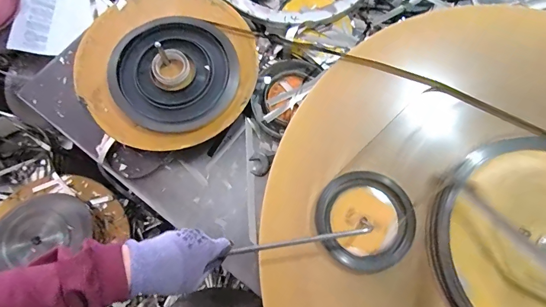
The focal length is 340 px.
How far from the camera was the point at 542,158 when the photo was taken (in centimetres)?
53.7

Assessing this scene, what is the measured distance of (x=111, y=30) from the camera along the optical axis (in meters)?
0.574

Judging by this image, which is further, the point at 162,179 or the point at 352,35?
the point at 352,35

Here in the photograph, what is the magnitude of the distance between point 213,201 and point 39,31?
63.2 centimetres

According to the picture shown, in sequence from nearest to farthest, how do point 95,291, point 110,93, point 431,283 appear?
point 95,291 → point 431,283 → point 110,93

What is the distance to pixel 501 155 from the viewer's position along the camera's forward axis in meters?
0.538

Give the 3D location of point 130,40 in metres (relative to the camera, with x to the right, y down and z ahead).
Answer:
(-0.237, -0.187, 0.569)

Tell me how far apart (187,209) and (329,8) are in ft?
1.423

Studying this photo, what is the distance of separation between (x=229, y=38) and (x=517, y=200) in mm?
525

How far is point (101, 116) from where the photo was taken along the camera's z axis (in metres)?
0.552

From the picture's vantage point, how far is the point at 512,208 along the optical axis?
52.5cm

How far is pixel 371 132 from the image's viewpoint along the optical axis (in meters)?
0.549

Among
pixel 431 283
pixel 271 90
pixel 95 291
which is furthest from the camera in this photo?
pixel 271 90

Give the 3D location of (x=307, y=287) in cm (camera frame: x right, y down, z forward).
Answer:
(4.9, 19.1, 48.8)

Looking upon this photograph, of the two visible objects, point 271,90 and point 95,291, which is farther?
point 271,90

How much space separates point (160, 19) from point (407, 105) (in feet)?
1.434

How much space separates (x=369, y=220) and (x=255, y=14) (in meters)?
0.410

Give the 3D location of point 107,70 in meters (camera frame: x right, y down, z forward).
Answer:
(-0.267, -0.134, 0.553)

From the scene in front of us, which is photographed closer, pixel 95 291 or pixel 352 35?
pixel 95 291

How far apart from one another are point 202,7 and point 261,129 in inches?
9.30

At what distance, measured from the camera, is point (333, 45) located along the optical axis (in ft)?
2.092

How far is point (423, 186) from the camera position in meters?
0.516

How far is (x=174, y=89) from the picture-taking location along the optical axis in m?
0.553
